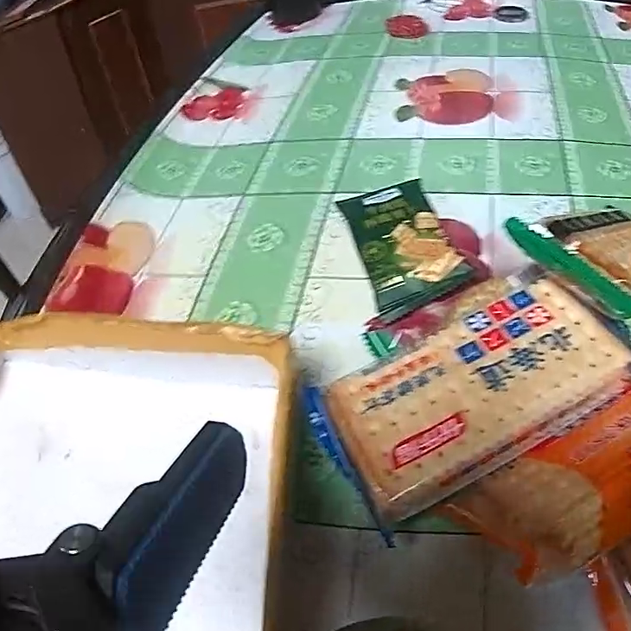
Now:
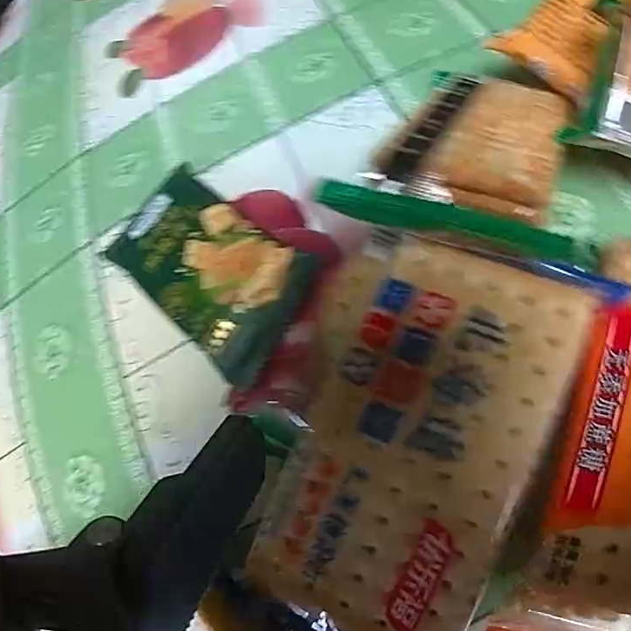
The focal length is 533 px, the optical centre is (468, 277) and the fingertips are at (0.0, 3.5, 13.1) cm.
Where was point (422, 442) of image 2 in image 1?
[485, 374]
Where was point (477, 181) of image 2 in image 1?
[598, 256]
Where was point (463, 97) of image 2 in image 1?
[617, 220]
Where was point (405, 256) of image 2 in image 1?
[537, 287]
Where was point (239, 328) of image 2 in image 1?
[405, 285]
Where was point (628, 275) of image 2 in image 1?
out of view
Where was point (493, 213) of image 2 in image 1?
[599, 274]
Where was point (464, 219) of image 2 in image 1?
[581, 269]
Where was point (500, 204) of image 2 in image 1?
[605, 273]
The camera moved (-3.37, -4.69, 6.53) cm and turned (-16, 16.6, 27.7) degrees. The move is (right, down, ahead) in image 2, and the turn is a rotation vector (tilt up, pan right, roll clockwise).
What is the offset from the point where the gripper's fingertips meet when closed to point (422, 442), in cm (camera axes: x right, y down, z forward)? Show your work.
Same point in image 1: (485, 374)
Lens distortion: small
Corrected for the turn = (485, 374) rotated by (16, -16.6, -27.7) degrees = (342, 248)
Parallax in y = 248 - 442 = -194 px
Pixels from centre = 248 - 277 = -29 px
Depth = (focal length * move down - pixels from centre * move ahead) / parallax = (533 * (-4.69) - (-29) * 6.53) / (-194) = (-2499.77 - (-189.37)) / (-194) = -2310.4 / (-194) = 11.9 cm
Right of the camera = (x - centre x) * depth / focal length = (422 - 468) * 11.9 / 533 = -1.0 cm
Down from the camera = (y - centre y) * depth / focal length = (442 - 277) * 11.9 / 533 = 3.7 cm
Offset = (right, down, depth) - fingertips = (-1.0, 3.7, 11.9) - (0.0, 3.5, 13.1) = (-1.0, 0.2, -1.2) cm
Would closing now pinch that exact spot? yes
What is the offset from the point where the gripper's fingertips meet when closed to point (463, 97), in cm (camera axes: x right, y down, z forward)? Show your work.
Same point in image 1: (617, 220)
Lens distortion: small
Corrected for the turn = (617, 220) rotated by (16, -16.6, -27.7) degrees = (387, 39)
Parallax in x = 387 - 463 = -76 px
Pixels from centre = 387 - 468 = -81 px
Depth = (focal length * move right - pixels from centre * move ahead) / parallax = (533 * (-3.37) - (-81) * 6.53) / (-76) = (-1796.21 - (-528.93)) / (-76) = -1267.28 / (-76) = 16.7 cm
Right of the camera: about -0.1 cm
Down from the camera: about -5.9 cm
Offset = (right, down, depth) - fingertips = (-0.1, -5.9, 16.7) - (0.0, 3.5, 13.1) = (-0.1, -9.4, 3.6) cm
Would closing now pinch that exact spot? no
